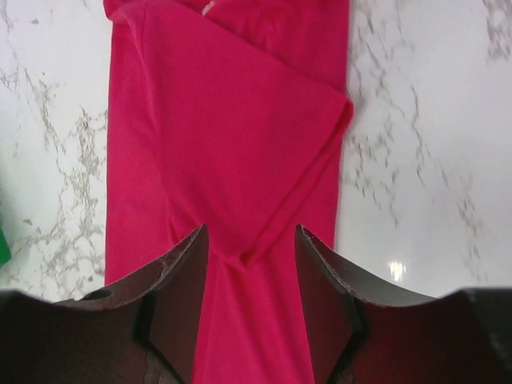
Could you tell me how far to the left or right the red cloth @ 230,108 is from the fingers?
Close to 0.017 m to the left.

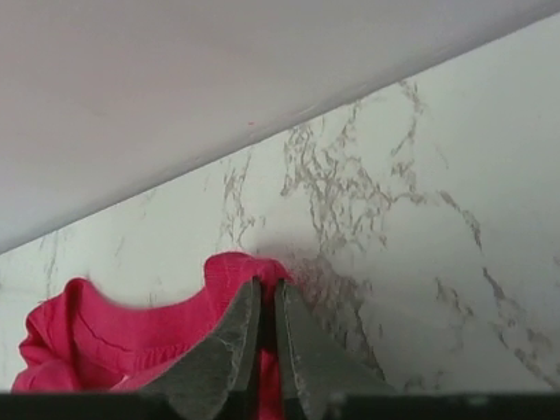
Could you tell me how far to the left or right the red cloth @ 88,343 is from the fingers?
Close to 0.092 m to the left.

